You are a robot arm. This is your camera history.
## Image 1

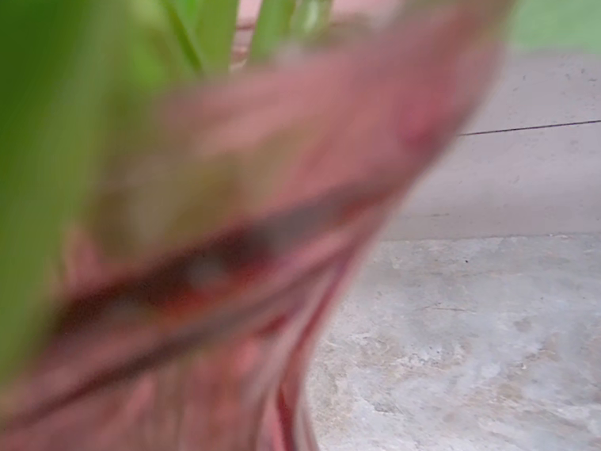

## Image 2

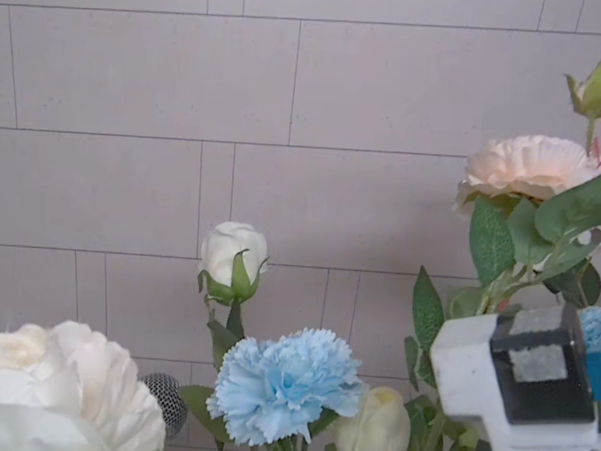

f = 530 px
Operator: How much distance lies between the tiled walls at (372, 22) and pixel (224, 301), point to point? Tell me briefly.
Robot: Approximately 13.3 inches.
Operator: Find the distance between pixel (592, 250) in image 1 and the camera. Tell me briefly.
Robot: Approximately 15.0 inches.
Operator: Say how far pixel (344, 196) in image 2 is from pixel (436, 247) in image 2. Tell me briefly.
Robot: ~4.9 inches
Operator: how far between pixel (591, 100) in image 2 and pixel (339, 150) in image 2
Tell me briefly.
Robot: Around 11.0 inches, point to point.
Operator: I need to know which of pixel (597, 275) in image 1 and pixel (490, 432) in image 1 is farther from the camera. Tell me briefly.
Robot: Pixel (597, 275) in image 1 lies farther out.
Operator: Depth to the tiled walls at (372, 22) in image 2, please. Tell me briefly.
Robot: The depth is 22.8 inches.
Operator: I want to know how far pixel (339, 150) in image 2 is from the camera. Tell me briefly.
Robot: Around 24.1 inches.
